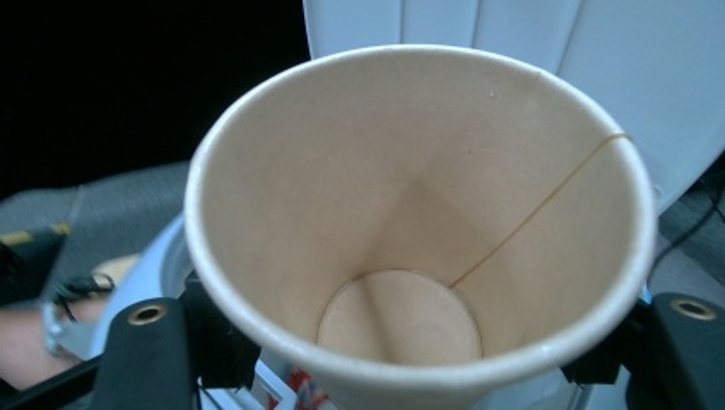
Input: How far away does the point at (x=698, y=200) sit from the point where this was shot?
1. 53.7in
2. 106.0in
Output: 1.
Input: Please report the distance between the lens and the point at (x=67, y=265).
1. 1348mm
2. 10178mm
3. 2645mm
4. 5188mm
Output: 1.
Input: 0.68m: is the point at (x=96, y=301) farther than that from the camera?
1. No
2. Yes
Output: 1.
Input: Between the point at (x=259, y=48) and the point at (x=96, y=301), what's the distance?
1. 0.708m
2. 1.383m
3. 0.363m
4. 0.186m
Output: 2.
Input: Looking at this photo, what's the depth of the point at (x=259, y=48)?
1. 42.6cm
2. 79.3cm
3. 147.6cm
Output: 3.
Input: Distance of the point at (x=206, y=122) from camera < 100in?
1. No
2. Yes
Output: 2.
